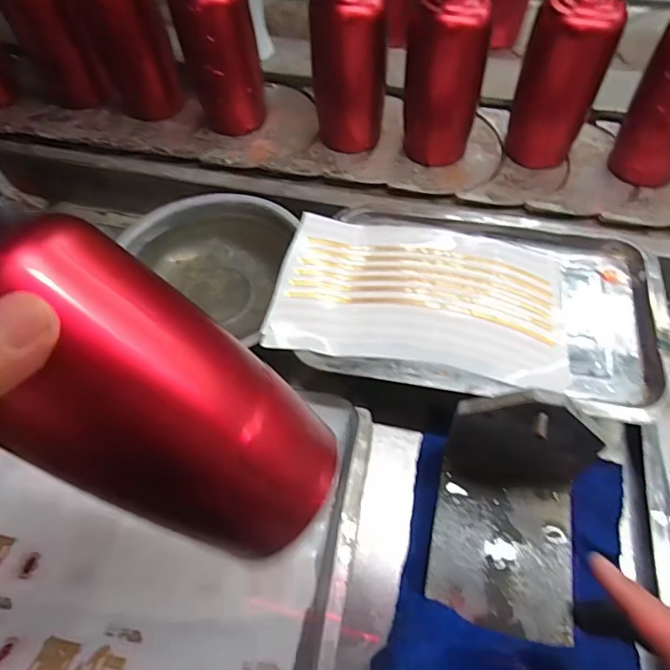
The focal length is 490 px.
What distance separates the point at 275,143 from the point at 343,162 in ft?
0.317

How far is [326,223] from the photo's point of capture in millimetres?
474

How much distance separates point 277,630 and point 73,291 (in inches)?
11.03

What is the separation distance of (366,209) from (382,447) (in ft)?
0.782

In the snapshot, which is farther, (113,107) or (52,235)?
(113,107)

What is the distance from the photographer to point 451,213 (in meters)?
0.488

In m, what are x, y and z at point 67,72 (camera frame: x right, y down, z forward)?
(-0.345, -0.340, 0.644)

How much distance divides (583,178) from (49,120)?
67.7 centimetres

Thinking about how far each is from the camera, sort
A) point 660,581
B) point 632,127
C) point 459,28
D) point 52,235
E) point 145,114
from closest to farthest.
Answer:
point 52,235
point 660,581
point 459,28
point 632,127
point 145,114

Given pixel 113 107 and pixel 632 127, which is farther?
pixel 113 107

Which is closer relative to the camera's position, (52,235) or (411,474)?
(52,235)

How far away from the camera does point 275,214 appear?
0.504 metres

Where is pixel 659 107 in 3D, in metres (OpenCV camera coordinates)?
(0.318, -0.223, 0.462)

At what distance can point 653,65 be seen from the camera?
1.518ft

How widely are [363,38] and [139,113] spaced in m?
0.329

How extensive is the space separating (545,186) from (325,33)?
28.6 centimetres

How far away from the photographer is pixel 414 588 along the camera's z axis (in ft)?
1.133

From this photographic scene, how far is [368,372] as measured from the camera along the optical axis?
386mm

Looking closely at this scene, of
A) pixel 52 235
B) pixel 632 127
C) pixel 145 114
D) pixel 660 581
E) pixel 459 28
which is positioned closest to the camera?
pixel 52 235

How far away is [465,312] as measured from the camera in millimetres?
427

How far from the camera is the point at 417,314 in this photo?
425 millimetres

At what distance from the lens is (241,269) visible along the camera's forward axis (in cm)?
51.1

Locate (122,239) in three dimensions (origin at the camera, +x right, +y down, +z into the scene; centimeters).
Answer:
(-21.7, -9.8, 51.0)
